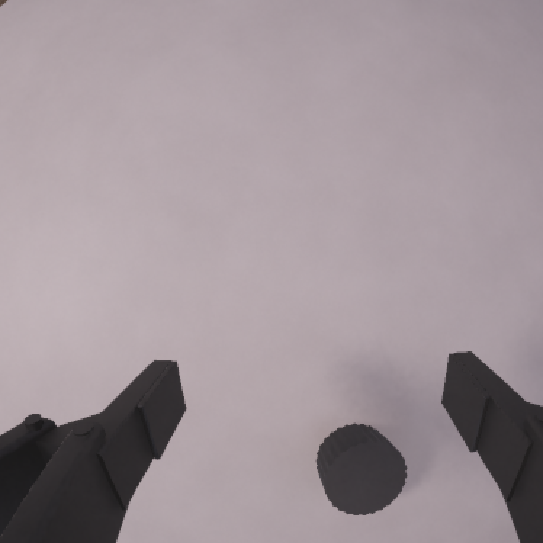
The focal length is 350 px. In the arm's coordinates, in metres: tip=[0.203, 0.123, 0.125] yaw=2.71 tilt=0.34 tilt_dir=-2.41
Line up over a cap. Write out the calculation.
Cap: at (360, 469)
Where the gripper would land: (290, 351)
Error right in the image ≈ 0.030 m
Error up in the image ≈ -0.056 m
Image right, in the arm's axes = (cos(yaw), sin(yaw)) = (cos(2.71), sin(2.71)) = (-0.908, 0.418)
Image up, in the arm's axes = (-sin(yaw), cos(yaw)) = (-0.418, -0.908)
Move = error right × image right + error up × image up = 0.030 × (-0.908, 0.418) + (-0.056) × (-0.418, -0.908) = (-0.004, 0.063) m
New position = tip + move = (0.203, 0.123) + (-0.004, 0.063) = (0.199, 0.186) m
Length of the move = √((-0.004)² + 0.063²) = 0.063 m
Lined up to begin with (within 0.02 m)? 0.063 ≥ 0.02, so no
